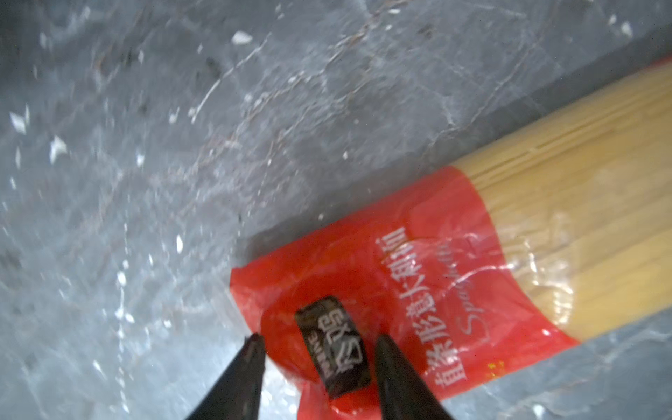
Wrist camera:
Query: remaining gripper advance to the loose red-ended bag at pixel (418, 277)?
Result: 0.005 meters
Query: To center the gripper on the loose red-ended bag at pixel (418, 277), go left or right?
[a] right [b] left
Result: [a]
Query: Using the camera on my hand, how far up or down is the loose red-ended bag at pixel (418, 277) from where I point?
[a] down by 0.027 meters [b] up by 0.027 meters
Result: [b]
